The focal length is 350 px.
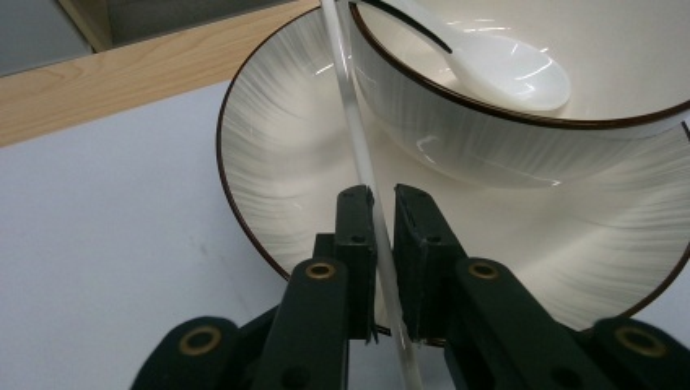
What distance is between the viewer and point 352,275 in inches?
2.95

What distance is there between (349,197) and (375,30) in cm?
5.3

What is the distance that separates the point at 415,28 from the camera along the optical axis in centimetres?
11.2

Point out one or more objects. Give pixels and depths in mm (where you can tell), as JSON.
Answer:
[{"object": "bowl", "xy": [489, 138], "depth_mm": 89}, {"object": "thin white chopstick", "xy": [355, 135]}, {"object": "plate", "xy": [283, 153], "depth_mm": 153}]

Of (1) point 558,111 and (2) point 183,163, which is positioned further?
(2) point 183,163

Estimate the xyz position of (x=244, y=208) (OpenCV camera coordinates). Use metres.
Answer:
(-0.033, 0.005, 0.117)

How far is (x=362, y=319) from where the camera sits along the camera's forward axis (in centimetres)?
7.6

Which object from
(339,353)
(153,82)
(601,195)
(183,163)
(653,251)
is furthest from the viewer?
(153,82)

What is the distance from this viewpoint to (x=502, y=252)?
0.13 meters

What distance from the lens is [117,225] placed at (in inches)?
5.86

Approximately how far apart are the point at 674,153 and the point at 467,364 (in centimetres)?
12.5

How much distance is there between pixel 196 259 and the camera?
0.14m

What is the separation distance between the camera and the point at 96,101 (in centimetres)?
22.0

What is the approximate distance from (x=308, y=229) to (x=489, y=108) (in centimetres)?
7.5

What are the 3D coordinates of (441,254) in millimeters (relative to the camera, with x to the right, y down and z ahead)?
(20, 12, 72)

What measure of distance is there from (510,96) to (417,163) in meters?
0.04

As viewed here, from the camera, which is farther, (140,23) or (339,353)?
(140,23)

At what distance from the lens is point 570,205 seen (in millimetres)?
139
